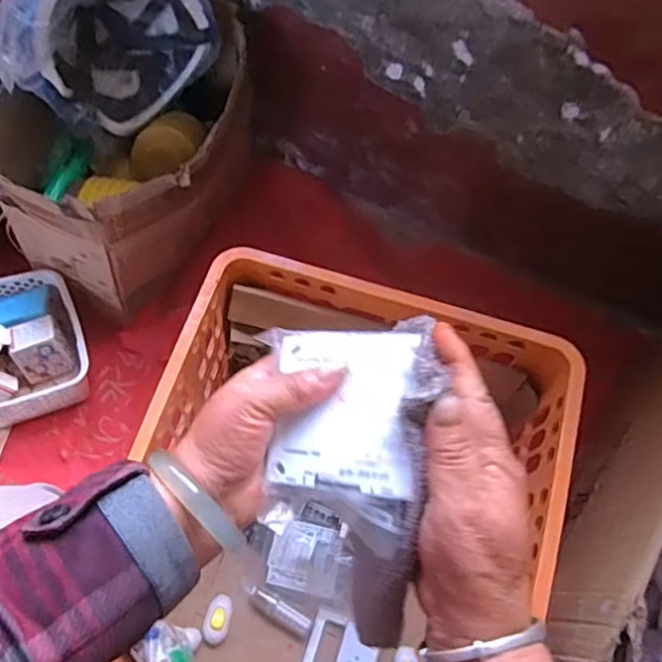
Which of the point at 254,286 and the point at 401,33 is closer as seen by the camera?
the point at 254,286

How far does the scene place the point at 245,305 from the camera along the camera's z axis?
0.703 meters

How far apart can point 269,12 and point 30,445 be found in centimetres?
67.7

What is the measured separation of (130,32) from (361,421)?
724mm

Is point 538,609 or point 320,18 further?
point 320,18

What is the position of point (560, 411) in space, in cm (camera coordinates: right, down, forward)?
(22.4, 8.6, 64.3)

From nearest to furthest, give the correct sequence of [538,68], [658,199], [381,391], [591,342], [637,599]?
[381,391]
[637,599]
[538,68]
[658,199]
[591,342]

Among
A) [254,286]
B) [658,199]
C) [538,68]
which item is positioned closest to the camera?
[254,286]

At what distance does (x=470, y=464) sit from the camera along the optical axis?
29.4cm

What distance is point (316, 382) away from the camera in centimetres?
33.4

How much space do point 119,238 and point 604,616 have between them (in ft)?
2.128

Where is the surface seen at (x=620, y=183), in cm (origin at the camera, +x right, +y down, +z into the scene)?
(36.3, -17.8, 88.7)

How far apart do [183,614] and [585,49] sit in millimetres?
813

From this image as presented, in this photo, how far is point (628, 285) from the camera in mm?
998

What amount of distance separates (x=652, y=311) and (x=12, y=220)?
92.7 cm

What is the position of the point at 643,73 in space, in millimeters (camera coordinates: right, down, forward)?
(326, -265, 763)

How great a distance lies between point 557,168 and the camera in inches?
35.51

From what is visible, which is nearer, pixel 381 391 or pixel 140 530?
pixel 140 530

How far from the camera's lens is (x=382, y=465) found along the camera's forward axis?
0.322 meters

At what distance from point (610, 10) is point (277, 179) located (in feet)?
1.708

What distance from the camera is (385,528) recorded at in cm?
31.2

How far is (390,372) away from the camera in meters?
0.336

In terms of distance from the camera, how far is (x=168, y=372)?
61.1 cm
